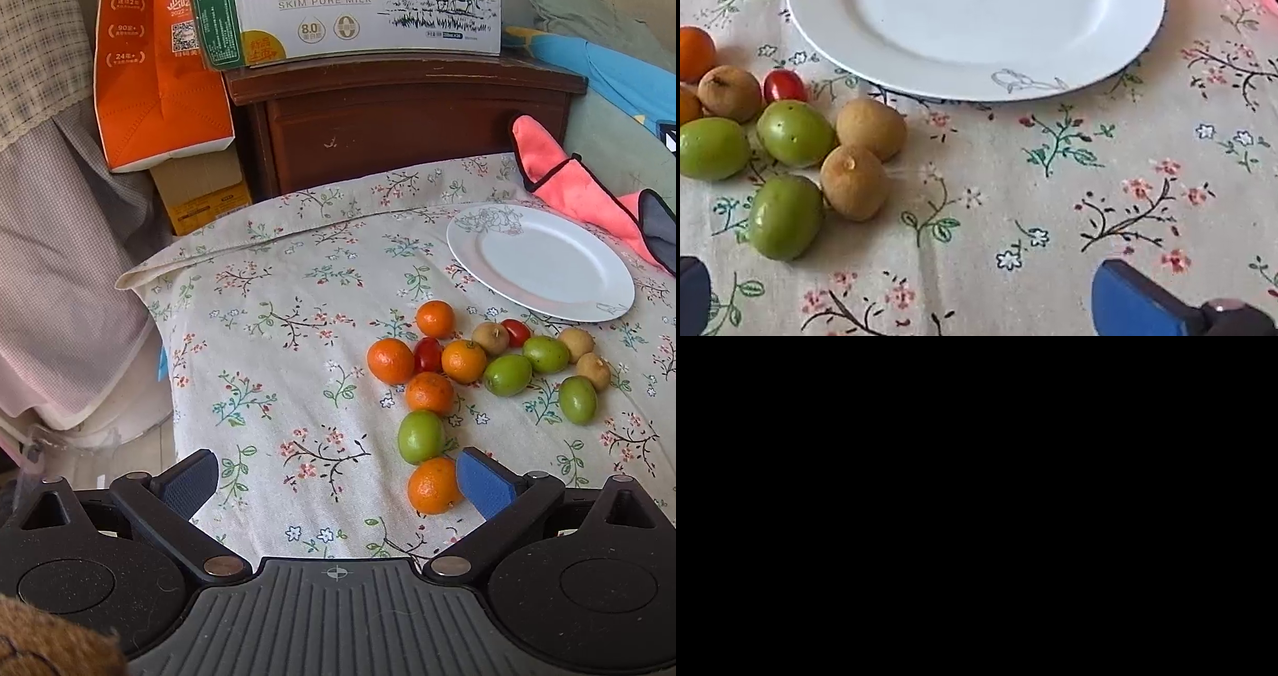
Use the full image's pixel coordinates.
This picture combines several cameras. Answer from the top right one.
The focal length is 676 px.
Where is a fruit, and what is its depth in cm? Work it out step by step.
Location: (730, 133)
Edge pixels: (708, 117), (708, 182)
Size in pixels = 182 - 117 = 65 px
Actual size ≈ 2.8 cm
Depth = focal length · actual size / size in pixels = 676 · 2.8 / 65 = 29.1 cm
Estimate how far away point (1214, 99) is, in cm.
30.3
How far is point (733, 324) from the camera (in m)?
0.242
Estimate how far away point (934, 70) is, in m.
0.312
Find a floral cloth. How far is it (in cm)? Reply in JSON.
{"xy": [1183, 205], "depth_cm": 26.0}
